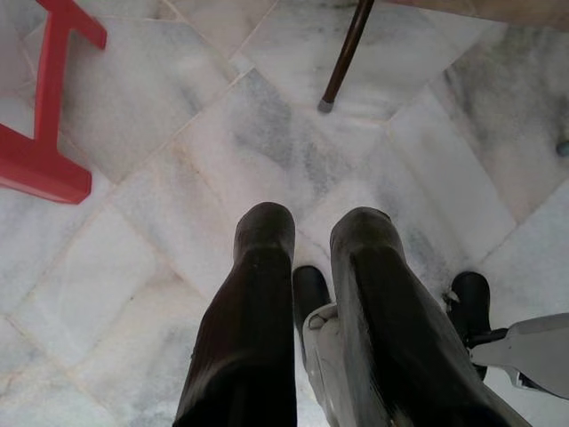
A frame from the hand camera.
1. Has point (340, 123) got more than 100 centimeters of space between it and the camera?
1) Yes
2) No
2)
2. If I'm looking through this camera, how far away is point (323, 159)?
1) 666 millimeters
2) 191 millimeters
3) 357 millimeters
1)
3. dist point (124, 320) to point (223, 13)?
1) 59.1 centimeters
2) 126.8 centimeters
1)
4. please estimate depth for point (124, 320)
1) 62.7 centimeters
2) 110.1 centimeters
1)
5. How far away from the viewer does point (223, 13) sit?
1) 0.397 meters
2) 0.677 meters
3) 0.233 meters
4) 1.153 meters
2)
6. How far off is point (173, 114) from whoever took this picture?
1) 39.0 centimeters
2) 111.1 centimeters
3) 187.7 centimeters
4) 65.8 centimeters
4)
